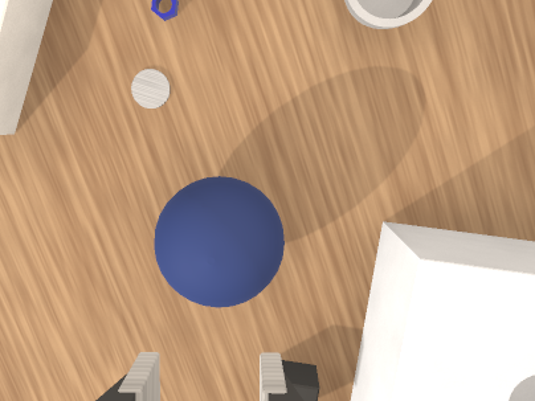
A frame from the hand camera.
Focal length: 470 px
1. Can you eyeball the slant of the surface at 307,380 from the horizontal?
88°.
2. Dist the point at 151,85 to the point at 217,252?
10.9 centimeters.
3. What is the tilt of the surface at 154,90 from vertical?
90°.
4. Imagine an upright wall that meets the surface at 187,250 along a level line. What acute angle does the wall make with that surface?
68°.
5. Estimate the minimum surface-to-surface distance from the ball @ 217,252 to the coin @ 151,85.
5.1 centimeters.
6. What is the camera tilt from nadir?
10°.
